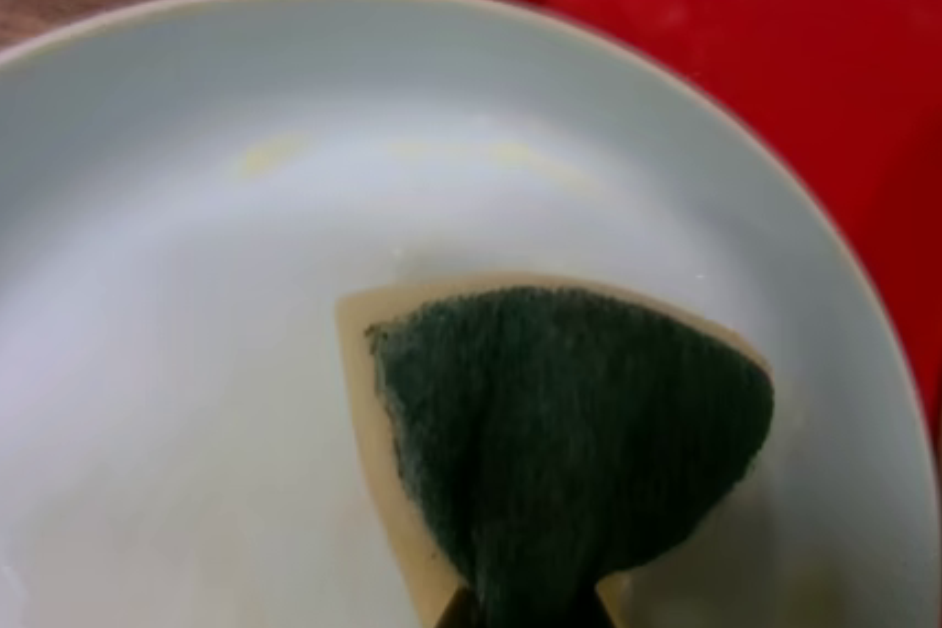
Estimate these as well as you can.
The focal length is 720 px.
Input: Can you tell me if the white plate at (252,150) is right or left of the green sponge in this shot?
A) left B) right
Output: A) left
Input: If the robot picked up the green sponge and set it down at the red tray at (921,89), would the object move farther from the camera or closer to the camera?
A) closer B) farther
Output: B) farther
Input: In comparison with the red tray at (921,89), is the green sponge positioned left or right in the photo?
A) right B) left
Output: B) left
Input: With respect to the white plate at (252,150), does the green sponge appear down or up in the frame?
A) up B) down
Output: B) down
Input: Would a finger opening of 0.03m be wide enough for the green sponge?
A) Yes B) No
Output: B) No
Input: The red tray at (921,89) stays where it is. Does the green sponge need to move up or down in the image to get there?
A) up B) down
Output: A) up
